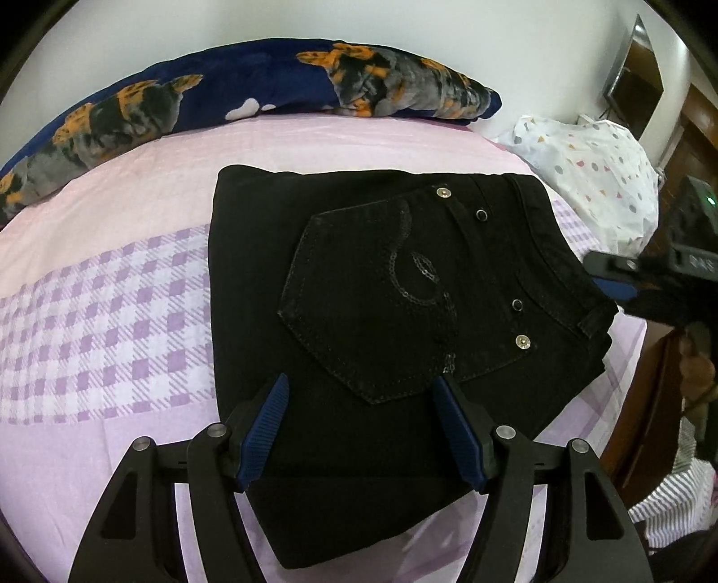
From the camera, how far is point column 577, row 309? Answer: approx. 15.6 cm
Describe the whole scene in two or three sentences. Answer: A folded black denim garment lies on a bed with a pink and purple checked cover, with a dark blue patterned pillow or cloth behind it. Black gripper jaws with blue pads reach in from the bottom edge, and another similar gripper is visible at the right. A white bag with colored spots and a dark screen on the wall can be seen in the background.
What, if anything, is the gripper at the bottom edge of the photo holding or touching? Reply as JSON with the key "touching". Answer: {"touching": "black garment"}
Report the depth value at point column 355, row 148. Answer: approx. 30.2 cm
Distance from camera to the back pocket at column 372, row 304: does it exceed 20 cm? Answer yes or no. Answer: no
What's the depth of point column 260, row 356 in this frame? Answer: approx. 12.1 cm
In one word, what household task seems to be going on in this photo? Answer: Folding
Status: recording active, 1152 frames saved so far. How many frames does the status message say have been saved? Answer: 1152 frames
